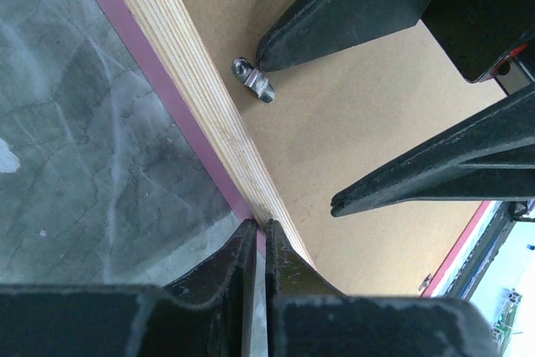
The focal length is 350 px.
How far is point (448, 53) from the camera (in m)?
0.14
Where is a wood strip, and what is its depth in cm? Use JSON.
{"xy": [157, 6], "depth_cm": 9.6}
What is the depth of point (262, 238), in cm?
14.8
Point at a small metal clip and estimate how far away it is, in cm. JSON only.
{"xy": [254, 79], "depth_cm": 13.2}
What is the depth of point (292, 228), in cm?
15.9
